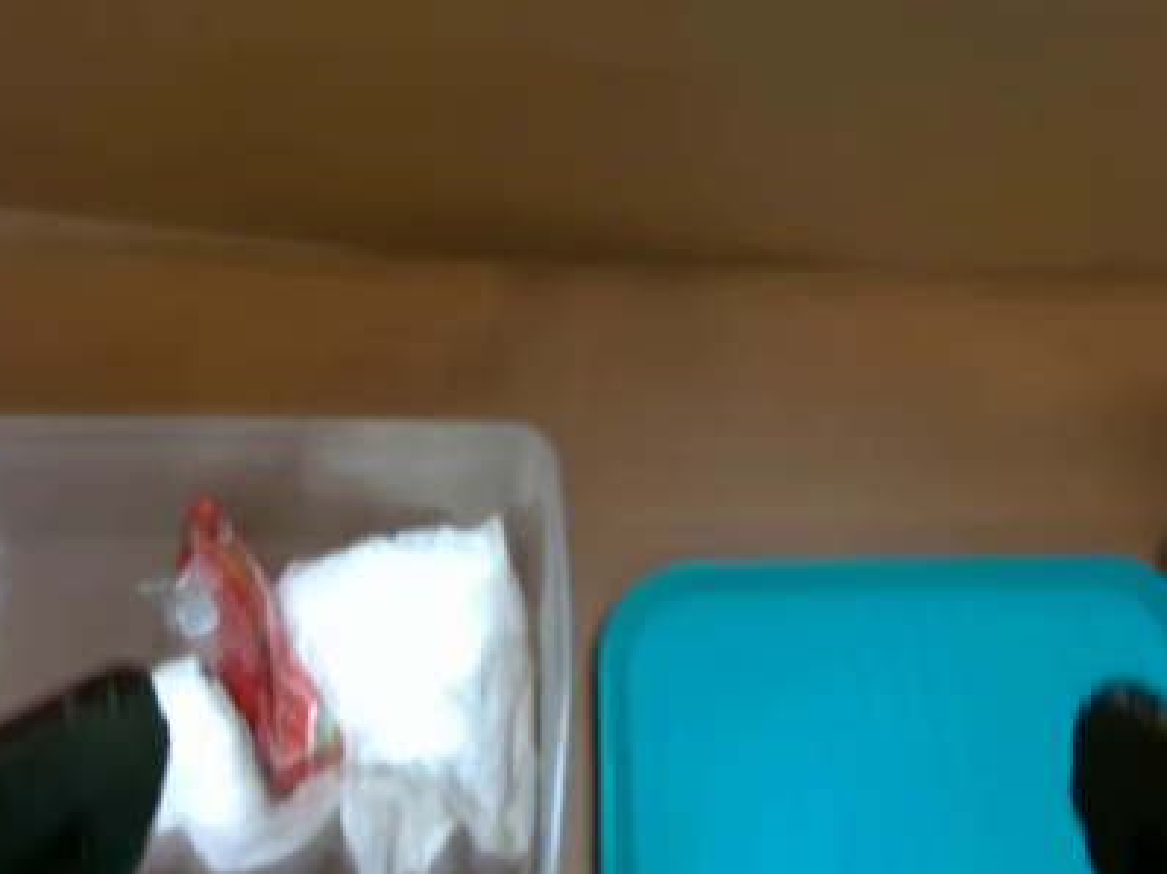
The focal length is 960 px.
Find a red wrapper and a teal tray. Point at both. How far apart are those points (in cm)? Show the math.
Red wrapper: pixel (227, 611), depth: about 41.9 cm
Teal tray: pixel (840, 699), depth: about 44.9 cm
Gap across the image: about 28.1 cm
Depth gap = 44.9 - 41.9 = 3.0 cm
Total distance = sqrt(gap across the image^2 + depth gap^2) = sqrt(28.1^2 + 3.0^2) = 28.3 cm
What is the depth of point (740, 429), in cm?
51.9
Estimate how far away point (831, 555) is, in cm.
48.6
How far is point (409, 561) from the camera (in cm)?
44.7
